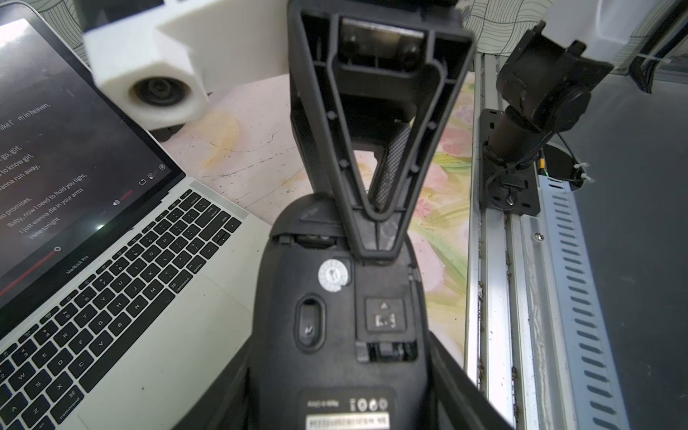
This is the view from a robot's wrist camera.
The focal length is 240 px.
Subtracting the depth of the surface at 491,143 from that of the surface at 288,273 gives -268 millimetres.
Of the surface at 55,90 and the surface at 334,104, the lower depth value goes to the surface at 334,104.
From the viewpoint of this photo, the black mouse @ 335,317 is 74 millimetres away.
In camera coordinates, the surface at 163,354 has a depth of 228 millimetres.
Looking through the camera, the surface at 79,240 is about 273 millimetres away.
